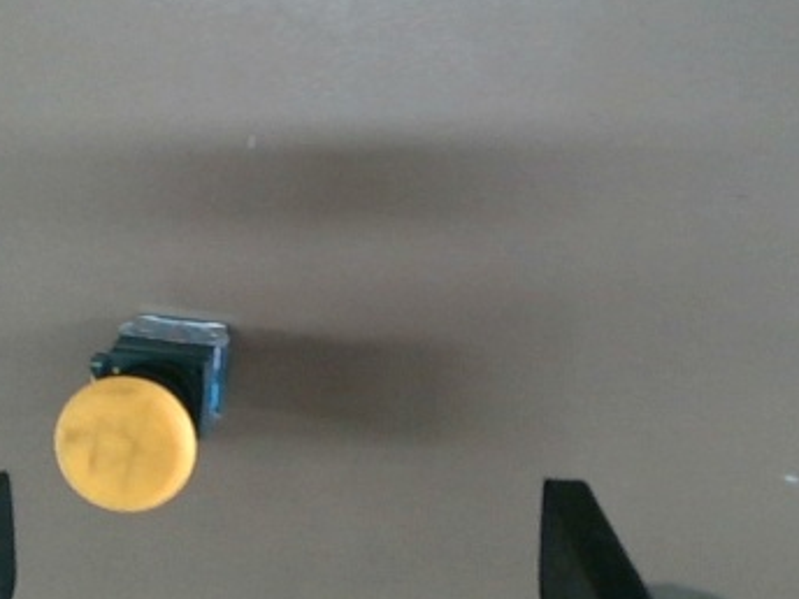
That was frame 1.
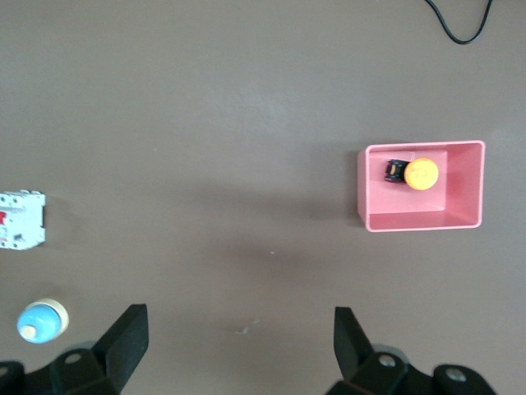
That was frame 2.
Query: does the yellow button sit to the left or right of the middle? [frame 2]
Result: right
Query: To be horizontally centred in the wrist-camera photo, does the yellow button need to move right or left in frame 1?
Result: right
